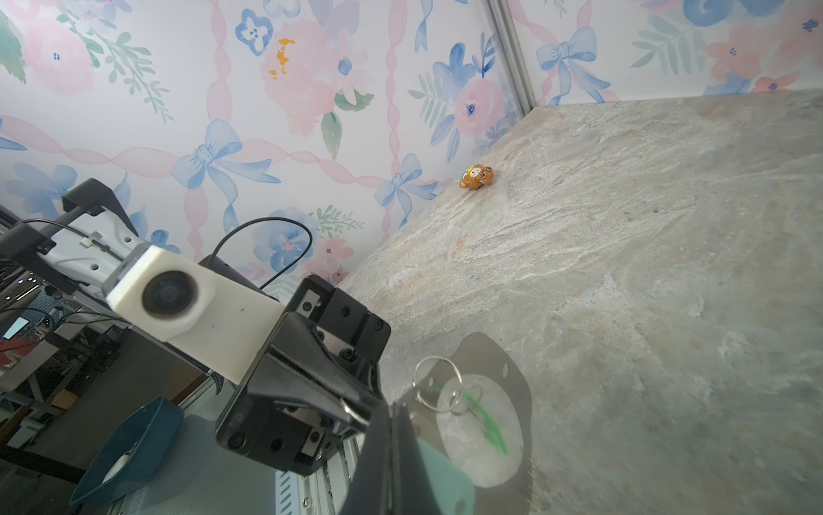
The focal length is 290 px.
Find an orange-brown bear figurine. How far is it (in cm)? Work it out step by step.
Location: (478, 176)
Opposite edges: (461, 181), (492, 171)
Apparent size = √((492 − 461)² + (181 − 171)²) = 33 px
True size ≈ 6.7 cm
Distance = focal length × true size ÷ apparent size = 290 × 6.7 ÷ 33 = 58.9 cm
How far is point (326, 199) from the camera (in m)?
0.690
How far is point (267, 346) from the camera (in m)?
0.161
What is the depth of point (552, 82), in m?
0.684
